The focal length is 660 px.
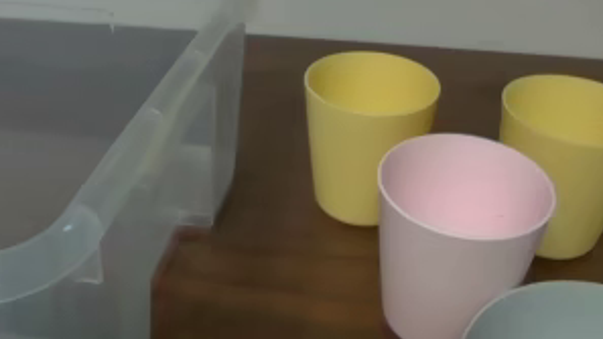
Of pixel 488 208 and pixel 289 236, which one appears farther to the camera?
pixel 289 236

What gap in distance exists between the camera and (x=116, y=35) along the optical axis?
0.386 m

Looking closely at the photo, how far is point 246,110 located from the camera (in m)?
0.500

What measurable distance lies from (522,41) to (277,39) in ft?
0.721

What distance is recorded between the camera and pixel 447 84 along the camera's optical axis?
21.29 inches

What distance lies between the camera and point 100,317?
0.741ft

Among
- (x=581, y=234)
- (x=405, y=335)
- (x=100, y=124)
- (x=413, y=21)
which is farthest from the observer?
(x=413, y=21)

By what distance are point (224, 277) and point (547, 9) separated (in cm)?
37.3

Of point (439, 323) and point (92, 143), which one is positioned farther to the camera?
point (92, 143)

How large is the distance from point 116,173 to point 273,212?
0.665ft

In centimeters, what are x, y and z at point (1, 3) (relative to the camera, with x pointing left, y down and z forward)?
(18.3, -10.1, 39.3)

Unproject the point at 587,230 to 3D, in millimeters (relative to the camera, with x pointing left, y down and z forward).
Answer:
(-150, 32, 348)

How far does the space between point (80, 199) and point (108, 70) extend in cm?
23.0

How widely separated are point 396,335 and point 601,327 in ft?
0.299

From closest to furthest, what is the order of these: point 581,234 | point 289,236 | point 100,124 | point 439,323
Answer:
1. point 439,323
2. point 581,234
3. point 289,236
4. point 100,124

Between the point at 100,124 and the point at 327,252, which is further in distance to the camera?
the point at 100,124

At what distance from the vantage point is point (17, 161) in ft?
1.374

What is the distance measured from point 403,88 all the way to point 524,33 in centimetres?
23.6

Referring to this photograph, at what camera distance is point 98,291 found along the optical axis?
8.50 inches

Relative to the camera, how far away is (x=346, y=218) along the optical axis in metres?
0.387

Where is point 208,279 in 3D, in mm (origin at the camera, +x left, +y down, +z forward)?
(49, 57, 351)

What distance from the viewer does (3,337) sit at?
7.24 inches

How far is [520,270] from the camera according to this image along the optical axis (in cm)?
27.6
